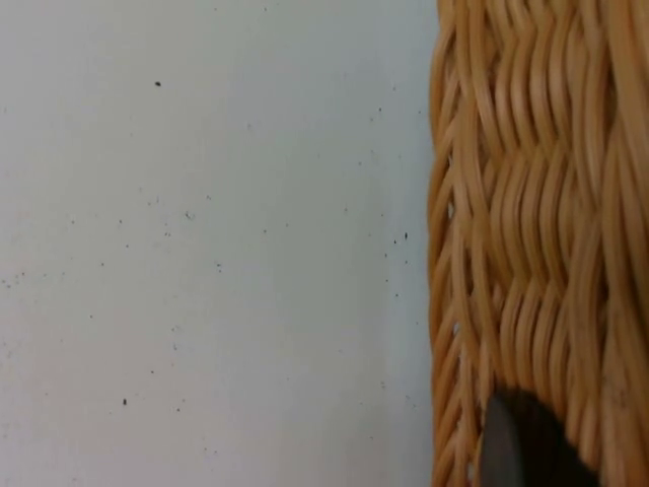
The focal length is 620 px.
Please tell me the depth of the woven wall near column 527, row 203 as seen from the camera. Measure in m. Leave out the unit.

0.115

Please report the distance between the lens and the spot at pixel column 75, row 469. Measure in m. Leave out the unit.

0.198

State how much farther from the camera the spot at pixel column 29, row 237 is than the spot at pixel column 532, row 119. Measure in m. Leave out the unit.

0.071

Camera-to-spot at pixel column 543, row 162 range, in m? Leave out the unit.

0.114

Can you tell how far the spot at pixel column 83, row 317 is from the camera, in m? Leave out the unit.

0.196

